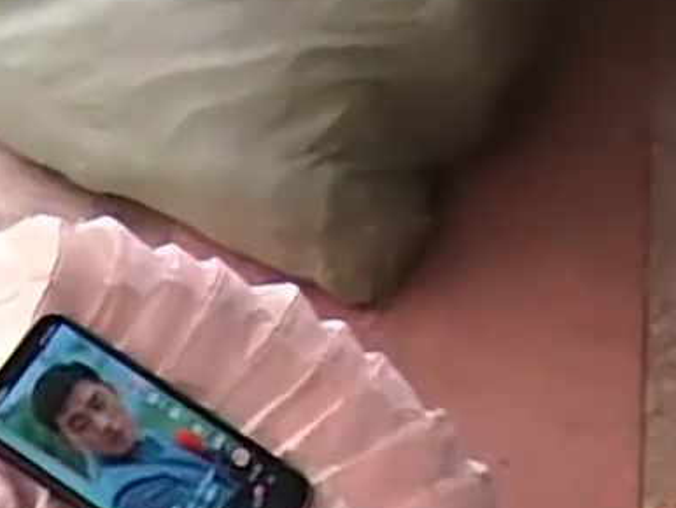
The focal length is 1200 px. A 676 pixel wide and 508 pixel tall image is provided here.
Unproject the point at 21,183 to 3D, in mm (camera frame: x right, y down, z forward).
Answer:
(-378, -84, 1404)

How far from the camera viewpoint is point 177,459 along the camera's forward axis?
0.599 m

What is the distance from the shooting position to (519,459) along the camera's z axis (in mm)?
1184

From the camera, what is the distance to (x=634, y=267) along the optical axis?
4.500 feet

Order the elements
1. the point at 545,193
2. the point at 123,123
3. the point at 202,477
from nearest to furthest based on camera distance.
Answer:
the point at 202,477 → the point at 123,123 → the point at 545,193

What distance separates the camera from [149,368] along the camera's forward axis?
2.040ft

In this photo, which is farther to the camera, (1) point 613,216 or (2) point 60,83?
(1) point 613,216

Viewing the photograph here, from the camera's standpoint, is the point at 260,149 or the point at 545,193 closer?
the point at 260,149

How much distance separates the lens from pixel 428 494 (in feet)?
2.076

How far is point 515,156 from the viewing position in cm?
138.7

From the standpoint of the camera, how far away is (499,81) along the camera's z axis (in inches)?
52.45

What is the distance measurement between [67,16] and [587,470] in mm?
700

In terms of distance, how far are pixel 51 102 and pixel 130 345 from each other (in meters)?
0.730

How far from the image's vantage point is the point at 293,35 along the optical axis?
122.1 centimetres

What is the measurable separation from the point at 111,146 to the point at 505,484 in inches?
20.89

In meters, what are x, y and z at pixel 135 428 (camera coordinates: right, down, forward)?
(-0.101, 0.087, 0.598)

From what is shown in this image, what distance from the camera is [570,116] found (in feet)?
4.690

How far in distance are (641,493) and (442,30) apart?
48.2 cm

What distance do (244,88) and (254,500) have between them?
2.030ft

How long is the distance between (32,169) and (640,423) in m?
0.732

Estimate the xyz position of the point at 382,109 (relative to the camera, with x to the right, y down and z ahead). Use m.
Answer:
(0.046, -0.150, 1.251)

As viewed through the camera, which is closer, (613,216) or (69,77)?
(69,77)

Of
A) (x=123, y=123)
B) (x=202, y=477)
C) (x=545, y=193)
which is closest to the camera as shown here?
(x=202, y=477)
